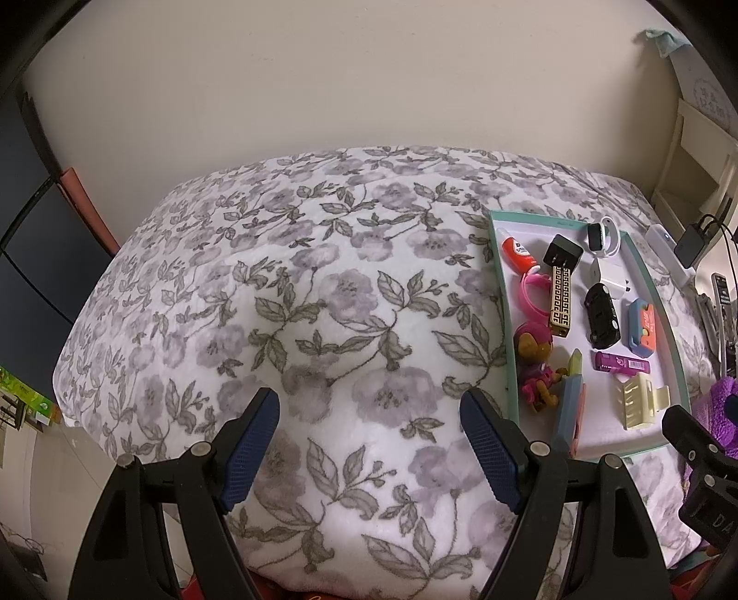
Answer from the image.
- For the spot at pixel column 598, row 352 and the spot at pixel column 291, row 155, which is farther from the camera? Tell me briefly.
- Looks like the spot at pixel column 291, row 155.
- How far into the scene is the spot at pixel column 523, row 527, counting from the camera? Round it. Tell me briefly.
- 2 inches.
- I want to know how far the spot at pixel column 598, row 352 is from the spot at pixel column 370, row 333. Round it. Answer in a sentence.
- It's about 9 inches.
